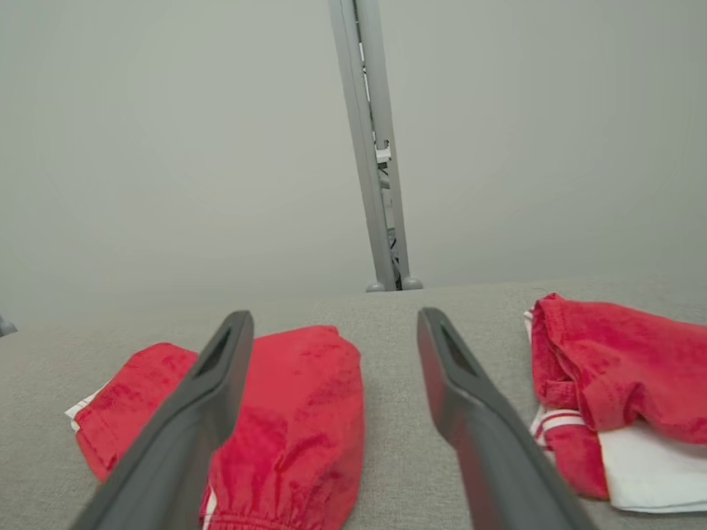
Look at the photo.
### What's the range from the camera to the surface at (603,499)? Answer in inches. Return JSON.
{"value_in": 8.6}

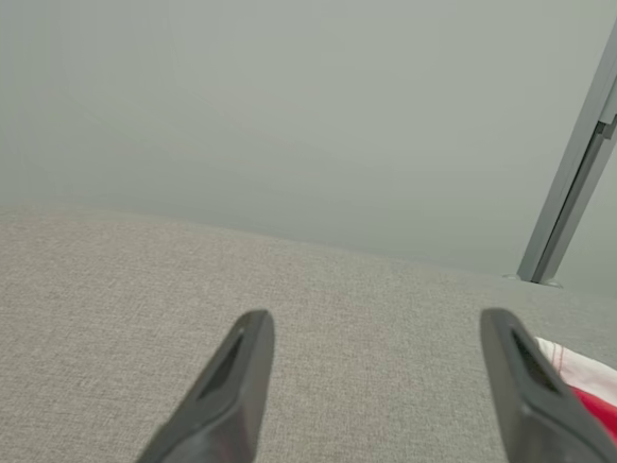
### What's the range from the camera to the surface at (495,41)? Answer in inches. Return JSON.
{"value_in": 25.7}

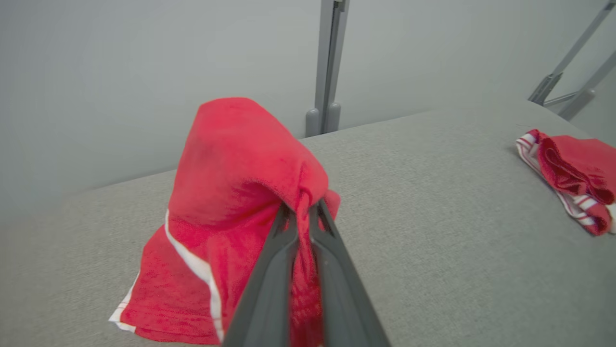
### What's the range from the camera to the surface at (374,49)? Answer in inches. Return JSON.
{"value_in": 23.9}

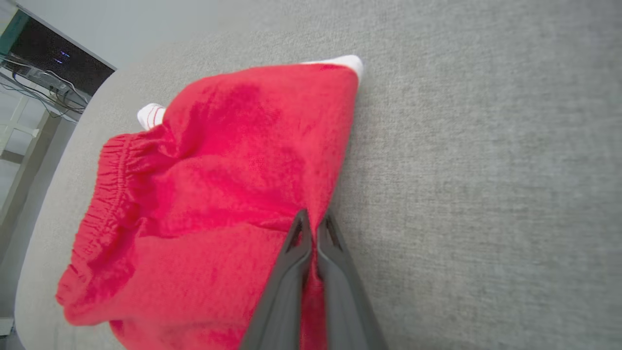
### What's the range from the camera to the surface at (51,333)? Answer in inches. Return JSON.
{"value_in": 9.4}

